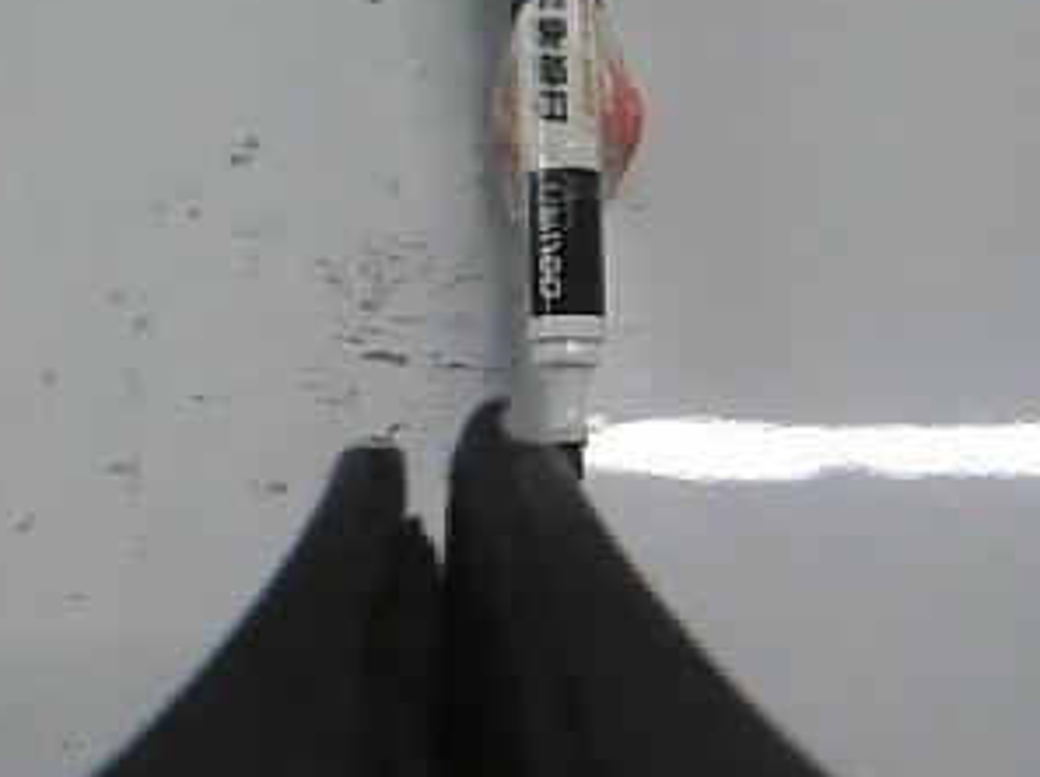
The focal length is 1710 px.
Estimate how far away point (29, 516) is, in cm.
33.2
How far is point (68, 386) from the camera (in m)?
0.338
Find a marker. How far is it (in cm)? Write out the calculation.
Pixel: (569, 106)
Edges: (495, 120), (639, 120)
Apparent size = 639 − 495 = 144 px
Physical size ≈ 2.9 cm
Distance from the camera = focal length × physical size ÷ apparent size = 1710 × 2.9 ÷ 144 = 34.4 cm
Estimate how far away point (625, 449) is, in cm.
33.6
